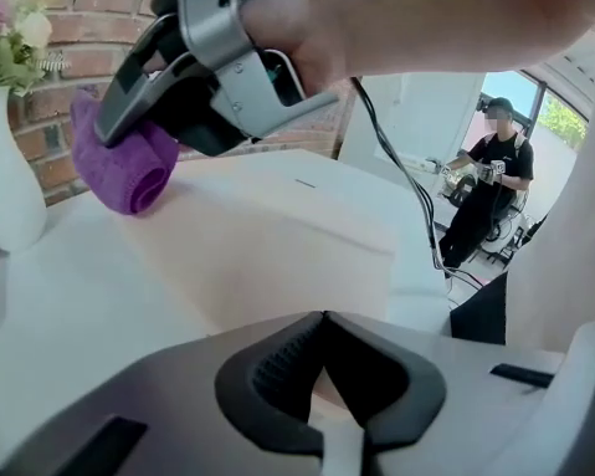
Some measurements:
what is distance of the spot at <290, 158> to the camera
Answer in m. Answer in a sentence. The spot at <290, 158> has a depth from the camera of 0.668 m.
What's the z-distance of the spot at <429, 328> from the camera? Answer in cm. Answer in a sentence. The spot at <429, 328> appears at a camera distance of 19.1 cm.
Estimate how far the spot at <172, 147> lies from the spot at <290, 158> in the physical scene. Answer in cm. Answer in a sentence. The actual distance between the spot at <290, 158> and the spot at <172, 147> is close to 58.8 cm.
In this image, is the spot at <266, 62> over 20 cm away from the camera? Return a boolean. False
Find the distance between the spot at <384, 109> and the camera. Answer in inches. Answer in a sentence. The spot at <384, 109> lies at roughly 39.5 in from the camera.
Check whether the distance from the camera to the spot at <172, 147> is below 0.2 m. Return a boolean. True
